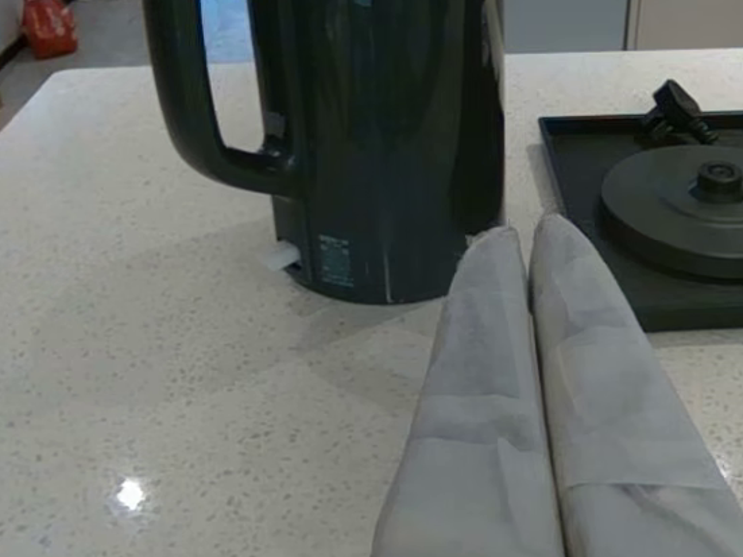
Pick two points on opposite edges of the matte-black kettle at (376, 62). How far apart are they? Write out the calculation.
True size ≈ 17.2 cm
Edges: (153, 63), (502, 62)
Size in pixels = sqrt((502 - 153)^2 + (63 - 62)^2) = 349 px
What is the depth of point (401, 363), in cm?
45.1
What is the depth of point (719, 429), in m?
0.409
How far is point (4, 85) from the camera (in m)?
3.104
